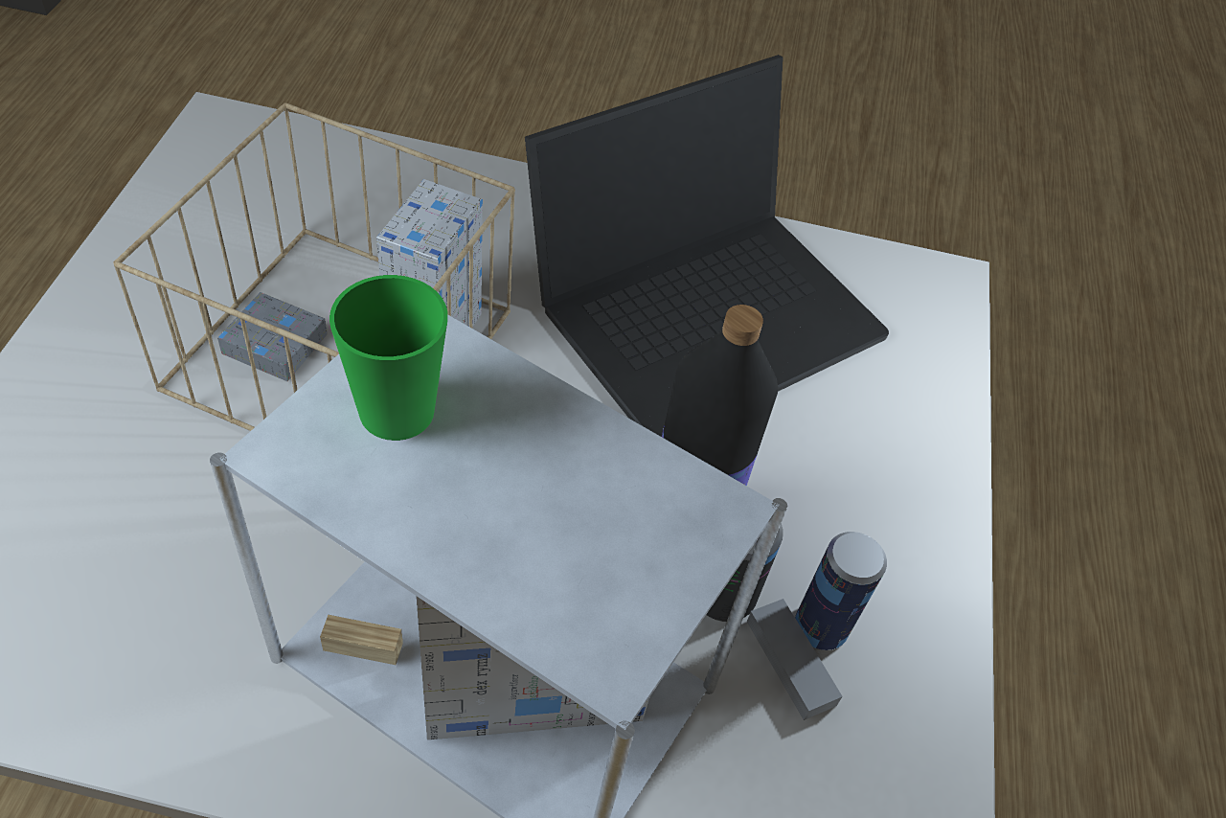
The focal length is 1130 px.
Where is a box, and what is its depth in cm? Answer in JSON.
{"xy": [271, 342], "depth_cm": 120.0}
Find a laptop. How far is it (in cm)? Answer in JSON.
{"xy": [680, 239], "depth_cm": 135.8}
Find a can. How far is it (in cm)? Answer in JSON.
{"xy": [841, 589], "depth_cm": 97.9}
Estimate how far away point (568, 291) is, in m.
1.301
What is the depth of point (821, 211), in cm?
285.1
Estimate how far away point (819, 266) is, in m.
1.381
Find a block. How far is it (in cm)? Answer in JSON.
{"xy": [794, 659], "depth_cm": 103.6}
